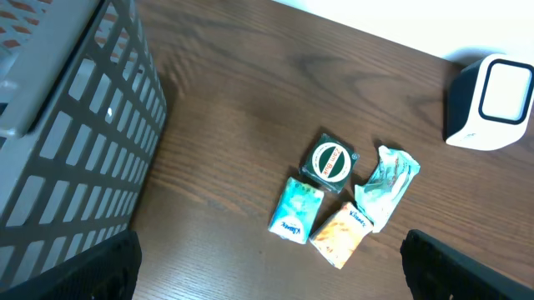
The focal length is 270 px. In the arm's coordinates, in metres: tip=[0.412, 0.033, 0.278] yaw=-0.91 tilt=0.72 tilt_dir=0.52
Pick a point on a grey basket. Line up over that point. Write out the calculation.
Grey basket: pixel (84, 103)
Where the gripper would land: (241, 227)
Error right in the image ~ -0.104 m
Error up in the image ~ 0.076 m
Image right, in the arm's axes = (cos(yaw), sin(yaw)) = (cos(-0.91), sin(-0.91)) = (0.614, -0.790)
Image up, in the arm's axes = (-sin(yaw), cos(yaw)) = (0.790, 0.614)
Move = error right * image right + error up * image up = -0.104 * (0.614, -0.790) + 0.076 * (0.790, 0.614) = (-0.004, 0.129) m
New position = tip + move = (0.412, 0.033) + (-0.004, 0.129) = (0.408, 0.162) m
Distance to move = sqrt((-0.004)**2 + 0.129**2) = 0.129 m
Lined up before moving (within 0.02 m)? 0.129 >= 0.02, so no
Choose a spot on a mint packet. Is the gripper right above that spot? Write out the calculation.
Mint packet: pixel (301, 198)
Where the gripper would land: (241, 227)
Error right in the image ~ 0.076 m
Error up in the image ~ 0.039 m
Image right, in the arm's axes = (cos(yaw), sin(yaw)) = (cos(-0.91), sin(-0.91)) = (0.614, -0.790)
Image up, in the arm's axes = (-sin(yaw), cos(yaw)) = (0.790, 0.614)
Move = error right * image right + error up * image up = 0.076 * (0.614, -0.790) + 0.039 * (0.790, 0.614) = (0.077, -0.036) m
New position = tip + move = (0.412, 0.033) + (0.077, -0.036) = (0.489, -0.003) m
Distance to move = sqrt(0.077**2 + (-0.036)**2) = 0.085 m
Lined up (within 0.02 m)? 0.085 >= 0.02, so no
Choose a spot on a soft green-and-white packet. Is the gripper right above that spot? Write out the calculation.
Soft green-and-white packet: pixel (377, 196)
Where the gripper would land: (241, 227)
Error right in the image ~ 0.179 m
Error up in the image ~ 0.042 m
Image right, in the arm's axes = (cos(yaw), sin(yaw)) = (cos(-0.91), sin(-0.91)) = (0.614, -0.790)
Image up, in the arm's axes = (-sin(yaw), cos(yaw)) = (0.790, 0.614)
Move = error right * image right + error up * image up = 0.179 * (0.614, -0.790) + 0.042 * (0.790, 0.614) = (0.143, -0.116) m
New position = tip + move = (0.412, 0.033) + (0.143, -0.116) = (0.555, -0.083) m
Distance to move = sqrt(0.143**2 + (-0.116)**2) = 0.184 m
Lined up (within 0.02 m)? 0.184 >= 0.02, so no
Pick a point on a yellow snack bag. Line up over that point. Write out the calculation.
Yellow snack bag: pixel (338, 237)
Where the gripper would land: (241, 227)
Error right in the image ~ 0.124 m
Error up in the image ~ -0.010 m
Image right, in the arm's axes = (cos(yaw), sin(yaw)) = (cos(-0.91), sin(-0.91)) = (0.614, -0.790)
Image up, in the arm's axes = (-sin(yaw), cos(yaw)) = (0.790, 0.614)
Move = error right * image right + error up * image up = 0.124 * (0.614, -0.790) + (-0.010) * (0.790, 0.614) = (0.068, -0.104) m
New position = tip + move = (0.412, 0.033) + (0.068, -0.104) = (0.480, -0.071) m
Distance to move = sqrt(0.068**2 + (-0.104)**2) = 0.124 m
Lined up before moving (within 0.02 m)? 0.124 >= 0.02, so no
